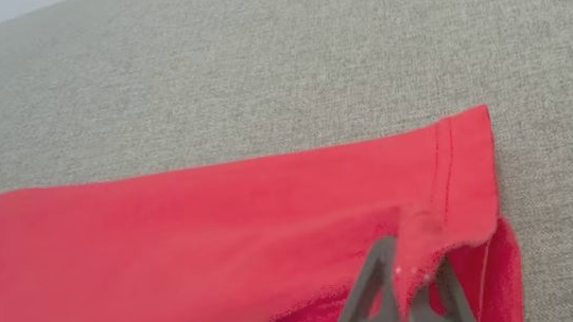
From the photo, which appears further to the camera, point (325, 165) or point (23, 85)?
point (23, 85)

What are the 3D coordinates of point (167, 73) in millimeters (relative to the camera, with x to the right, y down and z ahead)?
(-55, -41, 284)

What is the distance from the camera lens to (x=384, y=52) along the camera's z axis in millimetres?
225

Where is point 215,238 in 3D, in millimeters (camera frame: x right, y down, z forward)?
(-22, 25, 178)

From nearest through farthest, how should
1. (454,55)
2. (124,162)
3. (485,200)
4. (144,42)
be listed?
(485,200) → (454,55) → (124,162) → (144,42)

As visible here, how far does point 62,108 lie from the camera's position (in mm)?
301

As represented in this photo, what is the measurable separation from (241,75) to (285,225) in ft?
0.343

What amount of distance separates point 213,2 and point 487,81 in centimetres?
18.6

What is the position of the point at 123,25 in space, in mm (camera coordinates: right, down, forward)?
(-92, -78, 353)

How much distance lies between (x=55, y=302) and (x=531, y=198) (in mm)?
159

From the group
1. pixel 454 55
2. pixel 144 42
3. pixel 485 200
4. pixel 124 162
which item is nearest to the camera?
pixel 485 200

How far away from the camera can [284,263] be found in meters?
0.154

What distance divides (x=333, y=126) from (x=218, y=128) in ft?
0.176

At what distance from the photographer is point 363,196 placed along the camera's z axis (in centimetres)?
16.5

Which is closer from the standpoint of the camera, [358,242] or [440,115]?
[358,242]

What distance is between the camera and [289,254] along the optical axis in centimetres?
15.6

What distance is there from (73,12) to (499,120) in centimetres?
33.2

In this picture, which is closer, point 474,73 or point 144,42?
point 474,73

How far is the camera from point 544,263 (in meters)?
0.135

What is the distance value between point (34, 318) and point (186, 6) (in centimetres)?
20.6

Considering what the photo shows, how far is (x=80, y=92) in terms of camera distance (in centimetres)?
30.7

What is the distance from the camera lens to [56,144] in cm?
27.8

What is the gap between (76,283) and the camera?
192 mm
